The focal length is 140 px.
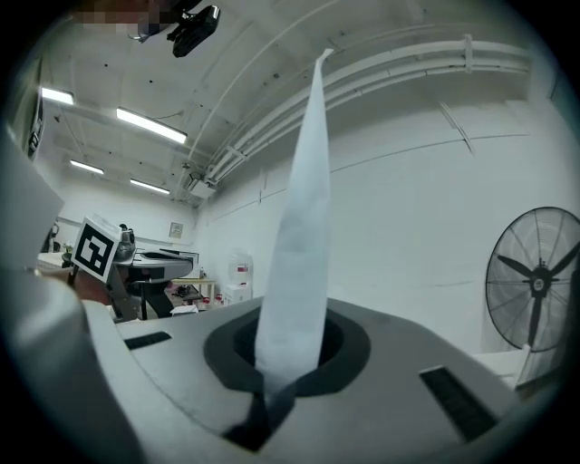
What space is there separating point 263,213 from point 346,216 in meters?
1.246

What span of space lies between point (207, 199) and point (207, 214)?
72.6 cm

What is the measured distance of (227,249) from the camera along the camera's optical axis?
2.595 metres

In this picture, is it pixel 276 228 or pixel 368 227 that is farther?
pixel 276 228

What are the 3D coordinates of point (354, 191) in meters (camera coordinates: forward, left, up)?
(1.175, -0.585, 0.342)

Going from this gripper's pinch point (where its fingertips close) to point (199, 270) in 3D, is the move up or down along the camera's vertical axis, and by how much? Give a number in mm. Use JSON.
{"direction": "down", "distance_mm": 799}

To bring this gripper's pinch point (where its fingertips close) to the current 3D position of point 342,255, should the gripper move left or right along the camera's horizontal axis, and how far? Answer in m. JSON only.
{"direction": "right", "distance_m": 0.447}

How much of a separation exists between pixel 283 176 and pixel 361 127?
122.0 centimetres

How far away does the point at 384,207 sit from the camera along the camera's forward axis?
0.977m

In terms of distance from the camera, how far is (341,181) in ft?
4.210

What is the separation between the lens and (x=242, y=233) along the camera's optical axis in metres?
2.301

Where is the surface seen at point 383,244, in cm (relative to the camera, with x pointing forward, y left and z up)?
(93.5, -71.1, -12.0)

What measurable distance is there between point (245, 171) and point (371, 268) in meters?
3.035

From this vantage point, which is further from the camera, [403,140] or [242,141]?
[242,141]

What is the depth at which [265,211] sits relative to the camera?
1997mm

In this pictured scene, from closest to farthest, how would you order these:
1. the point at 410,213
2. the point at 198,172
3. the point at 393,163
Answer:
the point at 410,213, the point at 393,163, the point at 198,172

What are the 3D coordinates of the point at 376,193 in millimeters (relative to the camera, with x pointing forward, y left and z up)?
(1038, -725, 300)

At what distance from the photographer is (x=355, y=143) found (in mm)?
1271

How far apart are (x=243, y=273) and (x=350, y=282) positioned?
1.408 metres

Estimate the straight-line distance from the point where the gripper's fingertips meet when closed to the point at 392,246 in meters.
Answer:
1.098

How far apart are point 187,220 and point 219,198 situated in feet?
9.567

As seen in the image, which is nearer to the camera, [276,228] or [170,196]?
[276,228]

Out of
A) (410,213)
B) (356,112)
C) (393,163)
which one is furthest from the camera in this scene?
(356,112)

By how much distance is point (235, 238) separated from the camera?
244.1 centimetres

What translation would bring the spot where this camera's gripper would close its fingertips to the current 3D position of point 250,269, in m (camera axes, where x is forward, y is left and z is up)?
(1.800, 0.587, -0.544)

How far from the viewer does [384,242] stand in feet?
3.062

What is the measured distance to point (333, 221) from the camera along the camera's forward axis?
126.1 cm
